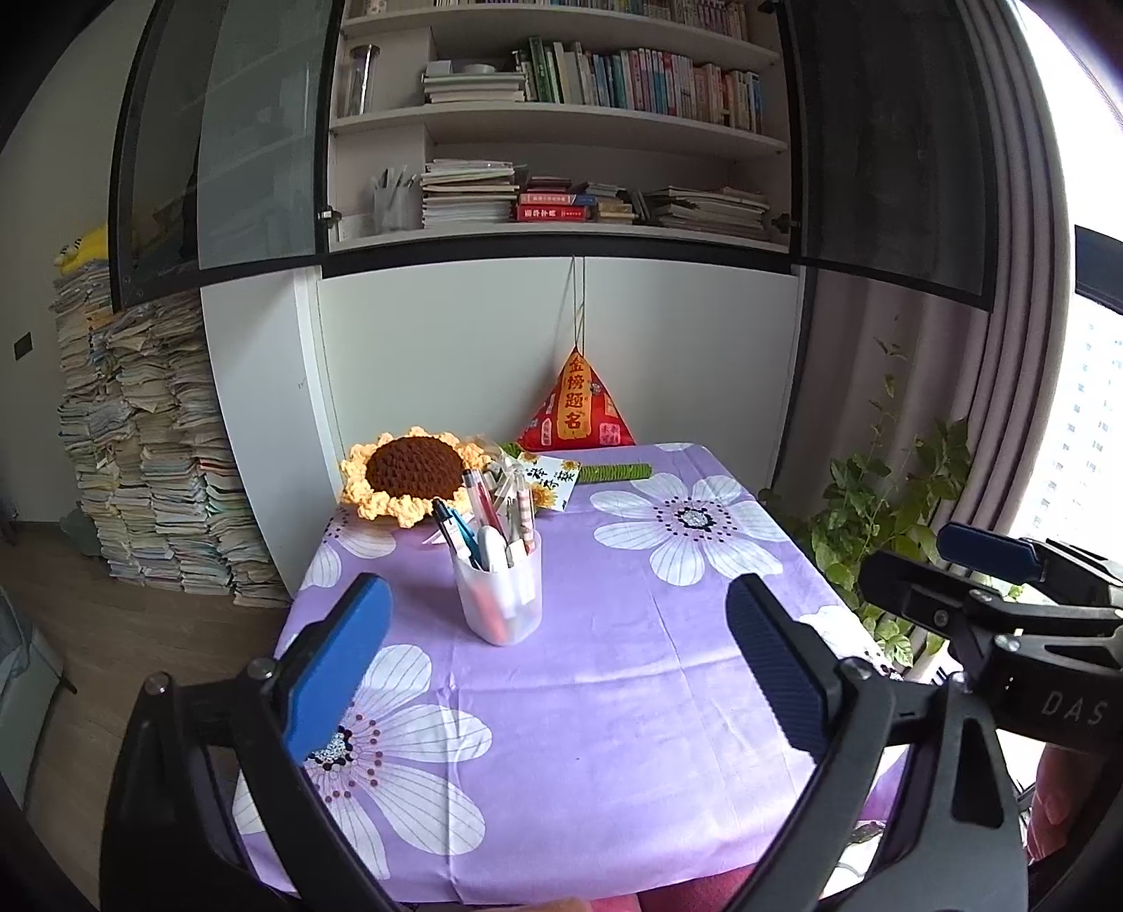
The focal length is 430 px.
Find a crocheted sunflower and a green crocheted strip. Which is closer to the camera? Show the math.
Crocheted sunflower: at (411, 478), depth ~ 49.5 cm
Green crocheted strip: at (618, 472), depth ~ 61.1 cm
Comparison: 49.5 < 61.1
Answer: crocheted sunflower
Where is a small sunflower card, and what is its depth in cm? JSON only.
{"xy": [554, 481], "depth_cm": 56.3}
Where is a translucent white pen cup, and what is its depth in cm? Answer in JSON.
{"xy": [500, 597], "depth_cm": 32.8}
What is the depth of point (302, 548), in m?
0.852
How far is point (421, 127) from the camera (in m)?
0.641
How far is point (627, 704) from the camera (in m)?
0.301
